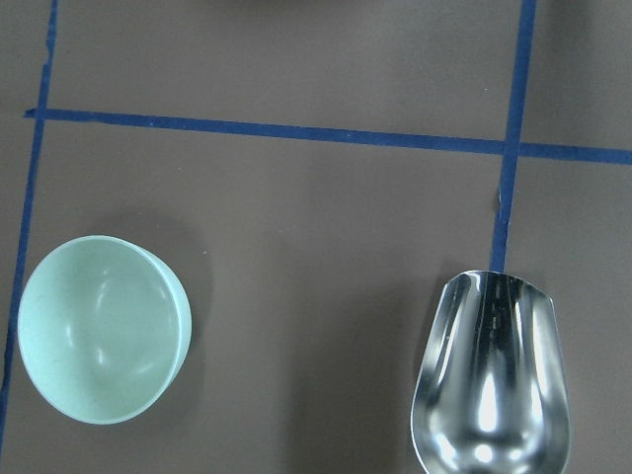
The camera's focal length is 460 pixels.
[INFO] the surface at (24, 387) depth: 40.8 centimetres
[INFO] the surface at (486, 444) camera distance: 29.9 centimetres
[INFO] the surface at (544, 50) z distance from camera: 32.3 centimetres
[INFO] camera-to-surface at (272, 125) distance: 36.4 centimetres
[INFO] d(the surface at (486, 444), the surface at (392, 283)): 12.2 centimetres
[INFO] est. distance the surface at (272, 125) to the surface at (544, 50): 20.6 centimetres
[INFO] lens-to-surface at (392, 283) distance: 34.1 centimetres
